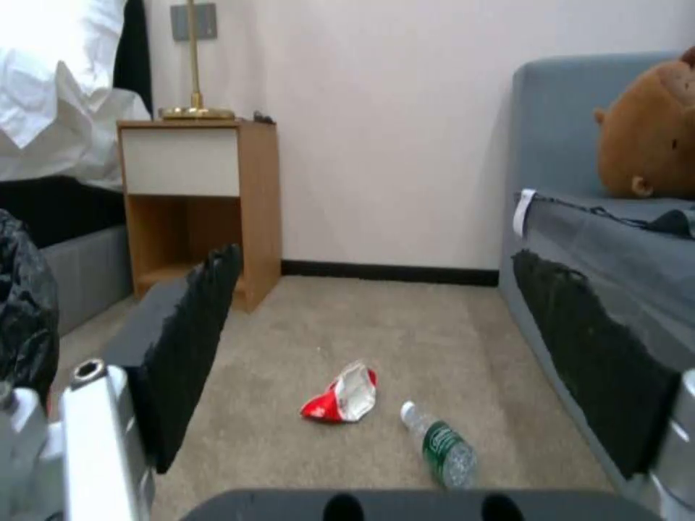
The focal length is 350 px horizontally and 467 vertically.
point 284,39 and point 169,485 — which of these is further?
point 284,39

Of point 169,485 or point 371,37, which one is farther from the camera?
point 371,37

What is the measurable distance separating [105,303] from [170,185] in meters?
0.355

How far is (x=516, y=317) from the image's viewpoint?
3.445 feet

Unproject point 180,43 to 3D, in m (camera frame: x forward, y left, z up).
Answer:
(1.330, 0.641, 0.622)

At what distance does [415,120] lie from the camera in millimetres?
1268

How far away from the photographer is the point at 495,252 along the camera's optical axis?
1.310m

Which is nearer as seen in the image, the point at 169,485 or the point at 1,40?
the point at 169,485

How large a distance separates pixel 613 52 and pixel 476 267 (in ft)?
2.214

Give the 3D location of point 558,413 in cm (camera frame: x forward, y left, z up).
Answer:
(71.1, -42.4, -23.1)

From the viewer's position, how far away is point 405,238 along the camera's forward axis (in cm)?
134.7

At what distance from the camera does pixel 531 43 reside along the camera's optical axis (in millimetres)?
1168

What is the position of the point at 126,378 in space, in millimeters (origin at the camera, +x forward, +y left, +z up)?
(74, 47, -18)

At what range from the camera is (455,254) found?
1333 millimetres

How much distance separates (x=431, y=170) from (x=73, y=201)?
44.97 inches

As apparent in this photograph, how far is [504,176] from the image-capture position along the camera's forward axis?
1256mm

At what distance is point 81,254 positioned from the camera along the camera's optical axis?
3.313 feet

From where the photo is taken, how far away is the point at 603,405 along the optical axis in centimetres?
8.9

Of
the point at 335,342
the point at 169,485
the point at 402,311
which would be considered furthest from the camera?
the point at 402,311

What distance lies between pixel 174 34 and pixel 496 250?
135.7 centimetres

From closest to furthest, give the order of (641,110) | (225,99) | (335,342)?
1. (641,110)
2. (335,342)
3. (225,99)

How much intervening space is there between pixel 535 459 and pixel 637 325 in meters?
0.640

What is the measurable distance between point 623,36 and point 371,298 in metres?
1.028
